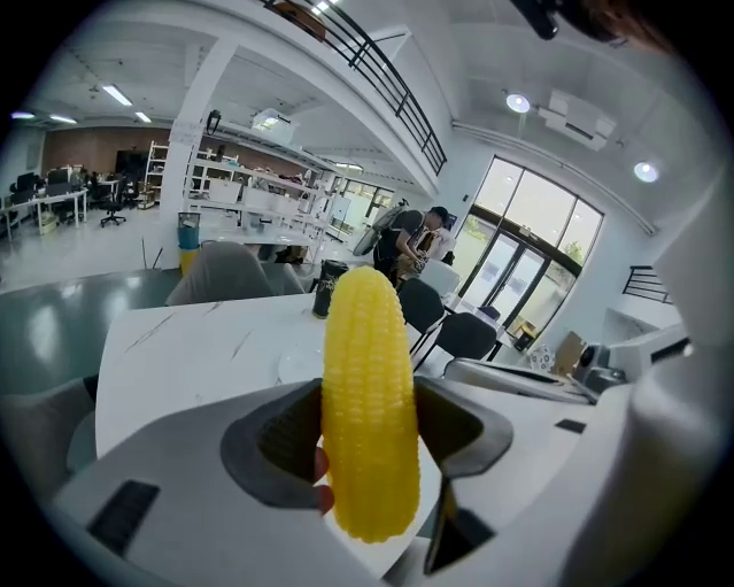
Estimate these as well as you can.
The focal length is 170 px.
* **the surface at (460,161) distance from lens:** 3.8m
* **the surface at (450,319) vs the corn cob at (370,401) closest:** The corn cob at (370,401)
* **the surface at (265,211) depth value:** 1.8m
